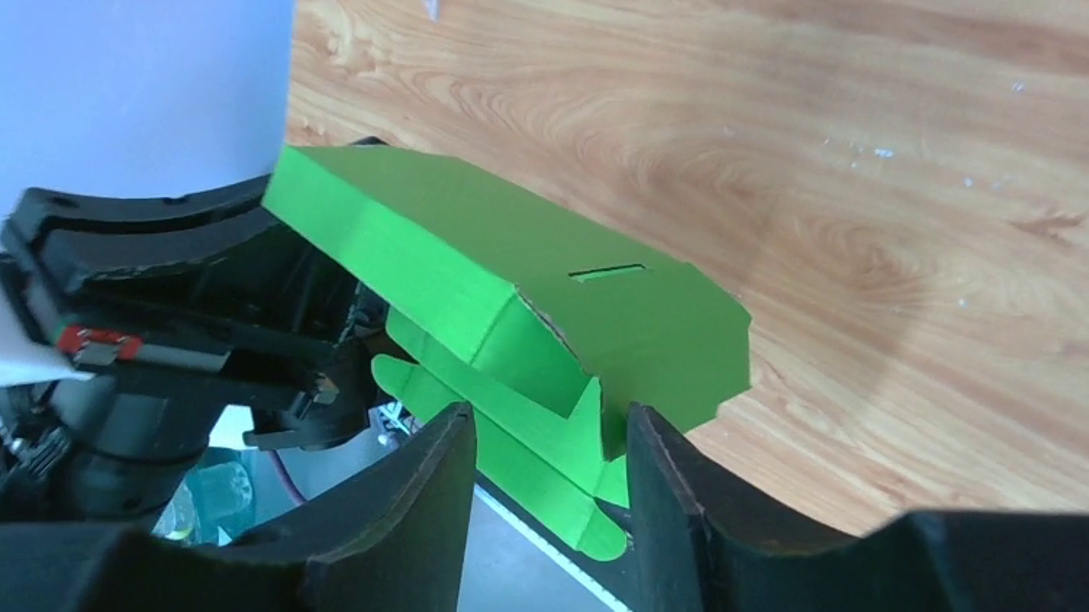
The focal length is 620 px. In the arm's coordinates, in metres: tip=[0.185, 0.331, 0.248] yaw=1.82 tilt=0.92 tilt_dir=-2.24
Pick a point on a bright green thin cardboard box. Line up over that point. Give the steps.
Bright green thin cardboard box: at (557, 325)
Spot straight below the gripper: (568, 403)
Offset right in the image ~ 0.003 m
Offset up in the image ~ 0.022 m
Image right, in the arm's axes = (cos(yaw), sin(yaw)) = (cos(1.82), sin(1.82)) = (-0.247, 0.969)
Image up, in the arm's axes = (-sin(yaw), cos(yaw)) = (-0.969, -0.247)
Move = offset right * image right + offset up * image up = 0.003 * (-0.247, 0.969) + 0.022 * (-0.969, -0.247) = (-0.022, -0.003) m
New position = tip + move = (0.185, 0.331) + (-0.022, -0.003) = (0.163, 0.328) m
Length of the move = sqrt((-0.022)**2 + (-0.003)**2) = 0.022 m
Lined up before the move (within 0.02 m)? 0.022 >= 0.02, so no
